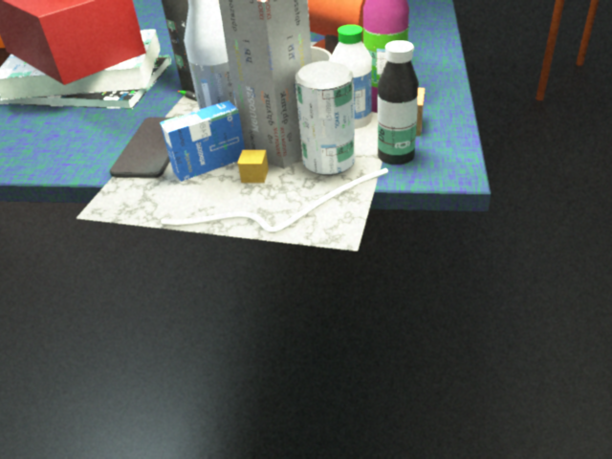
### What's the spatial distance between the block at pixel (253,166) and the bottle at pixel (397,105)?
1) 18.3cm
2) 32.4cm
1

### Tell me whether the spot at (50,69) is closer to the camera than the block at pixel (253,166).
1) No
2) Yes
1

### Please determine whether the bottle at pixel (397,105) is closer to the camera than the spot at (75,253).
1) No
2) Yes
2

### 100cm: is the can at pixel (326,117) farther than that from the camera?
1) No
2) Yes
1

### What is the direct line distance between the spot at (75,253) and the can at pixel (326,117)?
1) 214.2cm
2) 126.3cm
2

### Let me know the depth of the spot at (213,335).
1) 43.1cm
2) 78.0cm
3) 141.2cm
3

